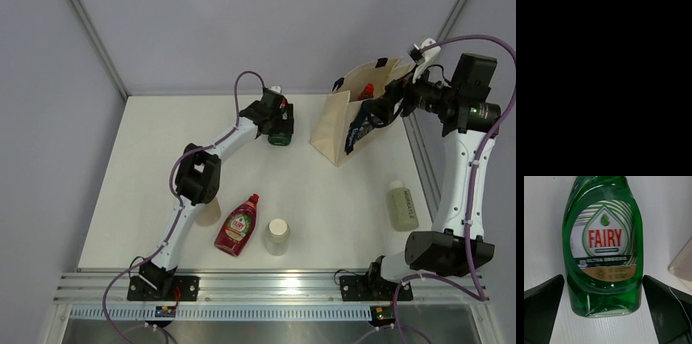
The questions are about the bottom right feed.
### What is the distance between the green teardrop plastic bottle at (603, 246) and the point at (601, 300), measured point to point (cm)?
Estimated: 5.3 cm.

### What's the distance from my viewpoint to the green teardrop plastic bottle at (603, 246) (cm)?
I'd say 12.7 cm.

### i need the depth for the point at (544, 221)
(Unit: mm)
Depth: 169 mm.

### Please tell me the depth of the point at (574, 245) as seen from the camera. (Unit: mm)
Depth: 126 mm.

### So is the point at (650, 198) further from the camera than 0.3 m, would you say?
Nope.

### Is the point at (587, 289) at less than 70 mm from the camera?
Nope.

